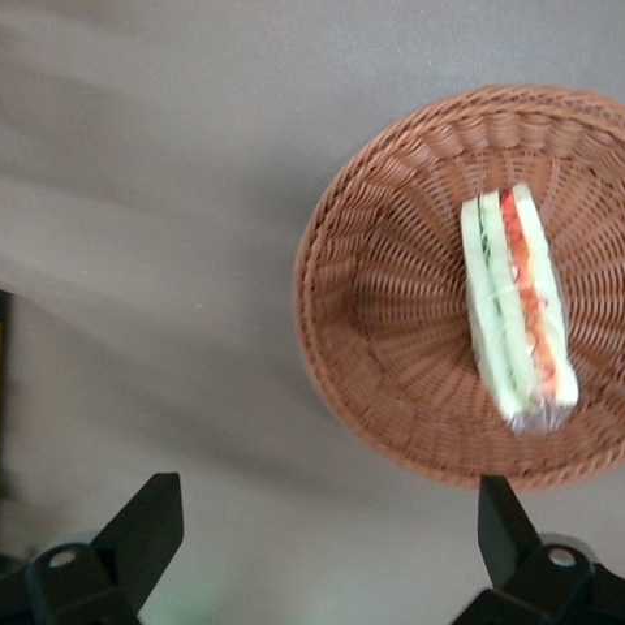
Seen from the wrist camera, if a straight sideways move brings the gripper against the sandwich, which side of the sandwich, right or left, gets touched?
Left.
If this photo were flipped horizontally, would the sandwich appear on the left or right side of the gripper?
Left.
